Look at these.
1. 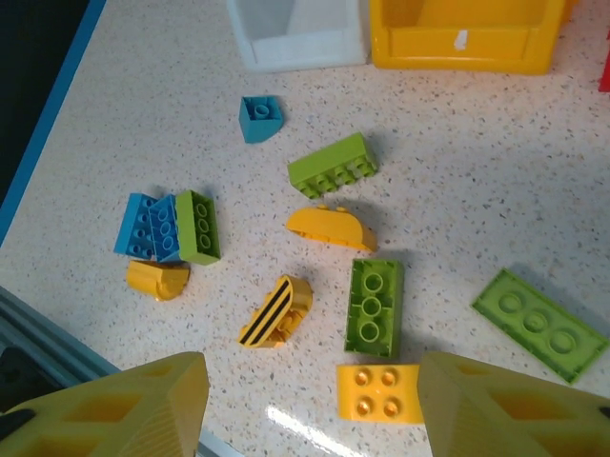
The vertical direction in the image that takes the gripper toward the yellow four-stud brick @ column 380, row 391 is down.
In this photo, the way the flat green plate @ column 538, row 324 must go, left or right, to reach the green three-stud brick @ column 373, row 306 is left.
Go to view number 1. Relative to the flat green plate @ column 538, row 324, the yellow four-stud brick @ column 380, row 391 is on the left in the image.
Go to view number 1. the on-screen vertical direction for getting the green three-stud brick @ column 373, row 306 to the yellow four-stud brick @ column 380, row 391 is down
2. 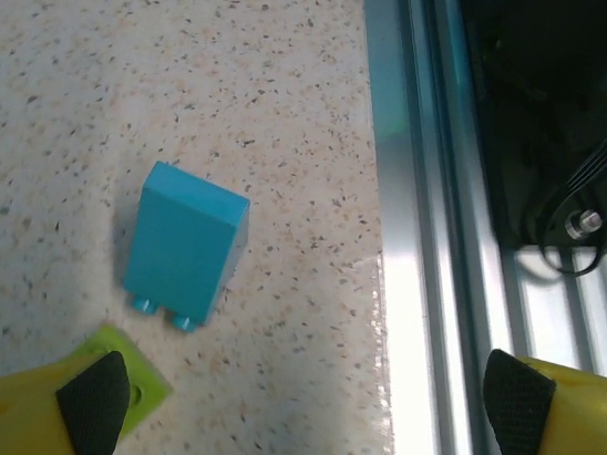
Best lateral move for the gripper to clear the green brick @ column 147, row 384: right.
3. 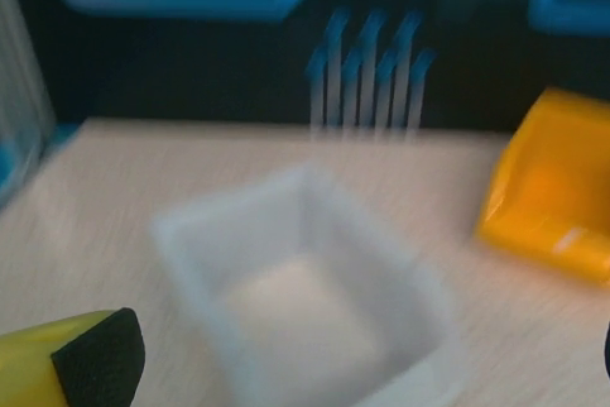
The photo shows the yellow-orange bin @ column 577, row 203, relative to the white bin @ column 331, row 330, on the right.
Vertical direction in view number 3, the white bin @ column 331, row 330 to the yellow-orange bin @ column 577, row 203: up.
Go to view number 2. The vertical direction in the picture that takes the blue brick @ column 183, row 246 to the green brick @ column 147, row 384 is down.
